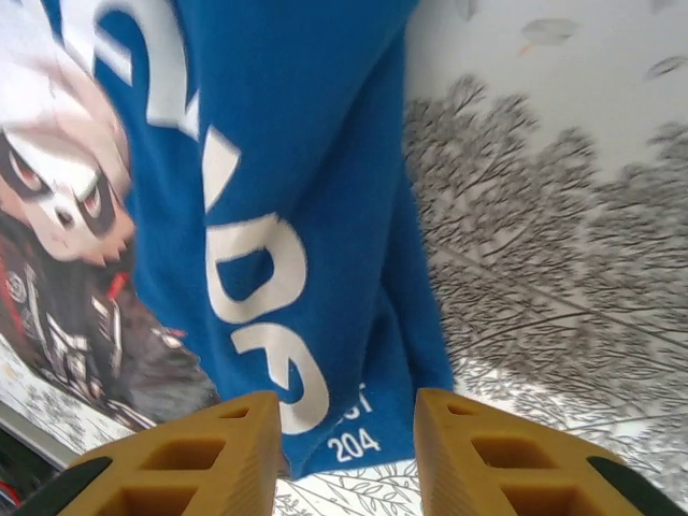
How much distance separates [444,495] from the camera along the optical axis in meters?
0.07

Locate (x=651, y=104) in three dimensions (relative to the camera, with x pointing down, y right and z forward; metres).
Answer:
(-0.026, 0.052, 0.071)

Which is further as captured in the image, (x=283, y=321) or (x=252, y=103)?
(x=283, y=321)

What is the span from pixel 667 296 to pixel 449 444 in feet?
0.17

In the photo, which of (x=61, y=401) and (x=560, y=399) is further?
(x=61, y=401)

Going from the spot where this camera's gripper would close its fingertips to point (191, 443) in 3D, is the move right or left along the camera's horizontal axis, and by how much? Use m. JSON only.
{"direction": "left", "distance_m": 0.027}

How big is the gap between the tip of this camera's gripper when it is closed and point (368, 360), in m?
0.01

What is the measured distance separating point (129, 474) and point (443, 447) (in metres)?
0.05

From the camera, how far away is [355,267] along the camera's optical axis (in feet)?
0.29

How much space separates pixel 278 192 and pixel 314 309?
0.03 metres

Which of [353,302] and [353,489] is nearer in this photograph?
[353,302]

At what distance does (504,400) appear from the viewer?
0.10m

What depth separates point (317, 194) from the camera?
0.08 metres

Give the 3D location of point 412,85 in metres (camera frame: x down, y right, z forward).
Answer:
(-0.035, 0.014, 0.087)

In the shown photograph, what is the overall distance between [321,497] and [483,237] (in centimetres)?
11.9

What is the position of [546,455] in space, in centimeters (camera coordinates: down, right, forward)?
(3.2, 3.2, 6.7)

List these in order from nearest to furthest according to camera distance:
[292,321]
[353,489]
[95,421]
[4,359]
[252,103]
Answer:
[252,103] → [292,321] → [353,489] → [95,421] → [4,359]

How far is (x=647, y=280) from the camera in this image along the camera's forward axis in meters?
0.08

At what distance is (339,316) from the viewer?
9.2 centimetres

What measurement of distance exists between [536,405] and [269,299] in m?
0.07

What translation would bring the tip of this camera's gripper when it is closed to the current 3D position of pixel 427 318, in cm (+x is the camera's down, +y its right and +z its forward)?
(-1.9, 1.9, 0.9)

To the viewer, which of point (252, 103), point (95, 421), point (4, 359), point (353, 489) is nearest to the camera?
point (252, 103)

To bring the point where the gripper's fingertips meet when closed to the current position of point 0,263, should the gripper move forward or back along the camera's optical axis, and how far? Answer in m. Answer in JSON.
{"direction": "forward", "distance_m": 0.089}

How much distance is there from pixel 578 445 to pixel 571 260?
1.41 inches

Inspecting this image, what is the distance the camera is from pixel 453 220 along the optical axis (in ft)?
0.31

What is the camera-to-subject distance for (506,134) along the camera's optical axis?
0.271ft

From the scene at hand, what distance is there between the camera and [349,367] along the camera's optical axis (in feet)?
0.32
